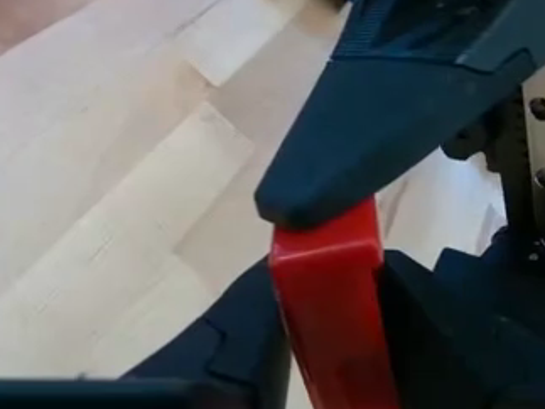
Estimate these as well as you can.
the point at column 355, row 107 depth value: 3.5 inches
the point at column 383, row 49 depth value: 3.7 inches
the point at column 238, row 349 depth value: 2.6 inches
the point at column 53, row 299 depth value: 10.2 inches
